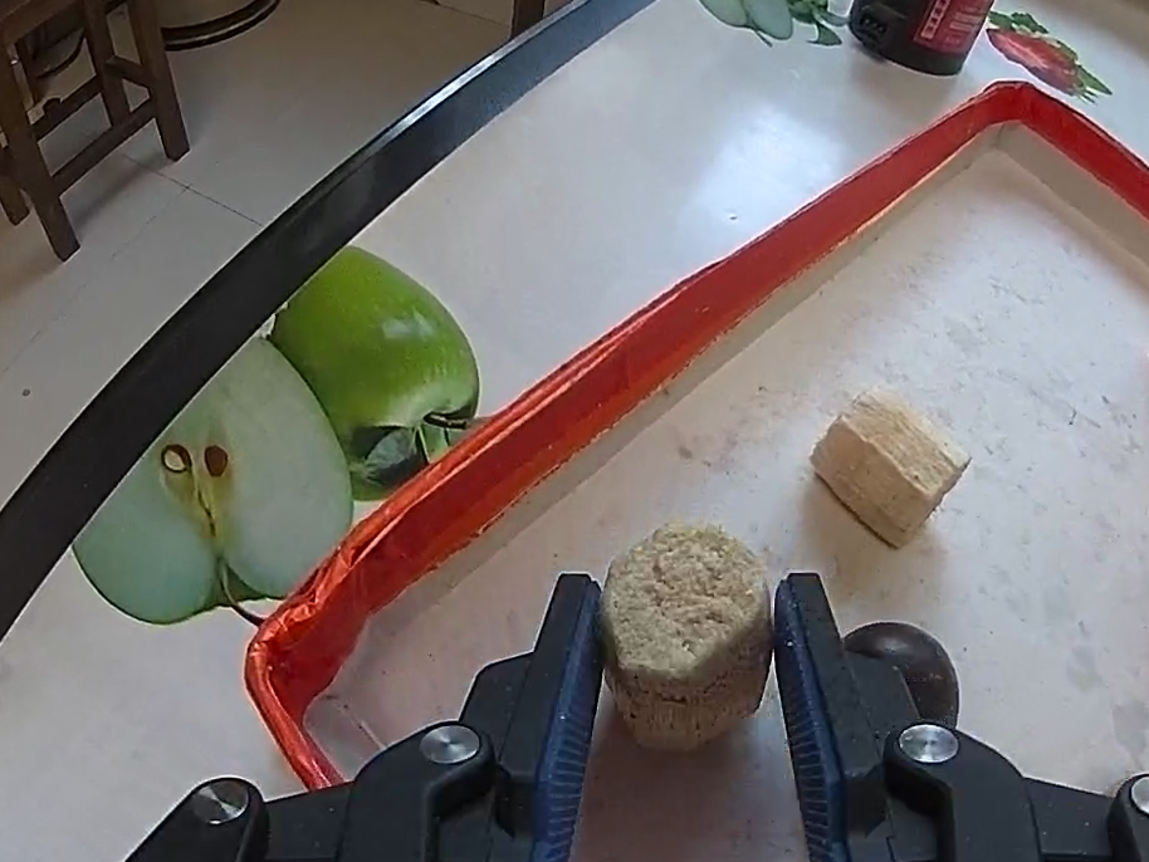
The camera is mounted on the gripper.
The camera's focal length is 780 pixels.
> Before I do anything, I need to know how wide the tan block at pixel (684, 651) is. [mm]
roughly 24 mm
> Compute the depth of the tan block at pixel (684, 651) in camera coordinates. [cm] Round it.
roughly 10 cm
